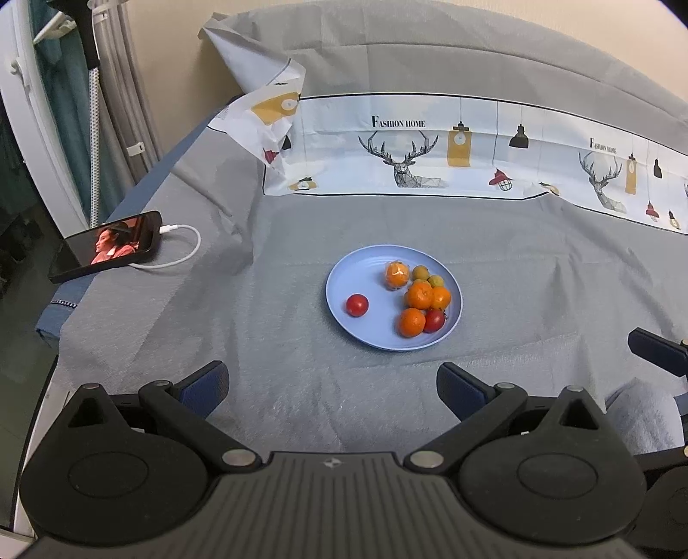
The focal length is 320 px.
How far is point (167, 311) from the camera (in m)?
0.296
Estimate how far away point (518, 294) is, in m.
0.453
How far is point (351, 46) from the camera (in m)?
0.558
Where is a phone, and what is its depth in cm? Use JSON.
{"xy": [125, 241], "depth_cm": 30.4}
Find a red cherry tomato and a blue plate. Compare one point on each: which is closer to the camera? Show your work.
Red cherry tomato: at (357, 303), depth ≈ 42.6 cm
Blue plate: at (359, 272), depth ≈ 48.5 cm
Depths: 42.6 < 48.5
Answer: red cherry tomato
